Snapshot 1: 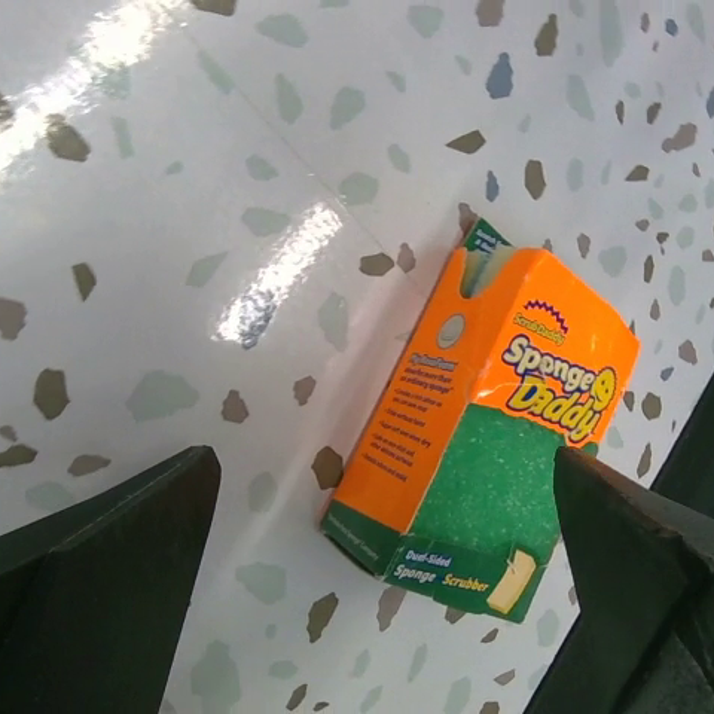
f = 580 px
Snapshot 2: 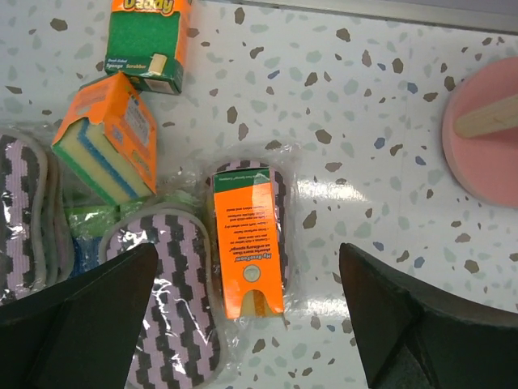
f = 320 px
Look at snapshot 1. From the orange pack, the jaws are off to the left as seen in the photo.
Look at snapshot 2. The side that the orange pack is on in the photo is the left.
